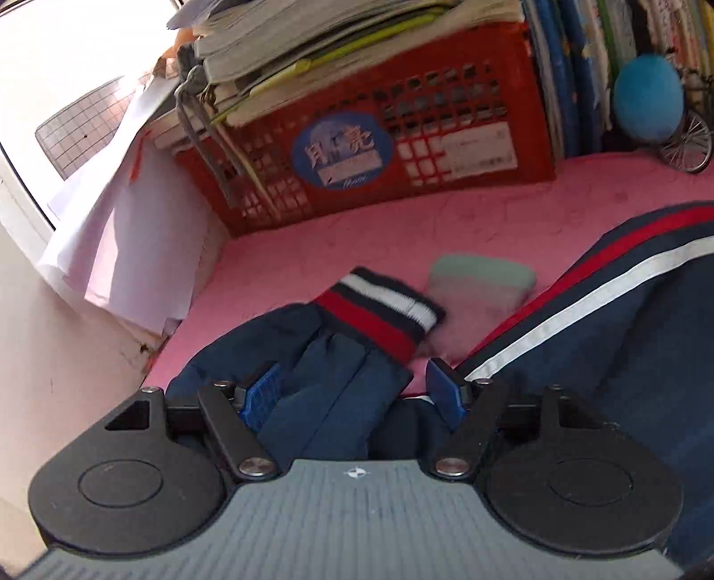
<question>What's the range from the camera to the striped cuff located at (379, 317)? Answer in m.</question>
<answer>0.174 m.</answer>
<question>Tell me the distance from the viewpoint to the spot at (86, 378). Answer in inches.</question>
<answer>9.0 in.</answer>
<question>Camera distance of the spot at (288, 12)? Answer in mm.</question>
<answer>167 mm.</answer>
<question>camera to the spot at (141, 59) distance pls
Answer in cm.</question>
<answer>29.8 cm.</answer>
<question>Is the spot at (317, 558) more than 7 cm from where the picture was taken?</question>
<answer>Nope.</answer>
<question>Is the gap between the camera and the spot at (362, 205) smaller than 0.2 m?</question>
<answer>Nope.</answer>
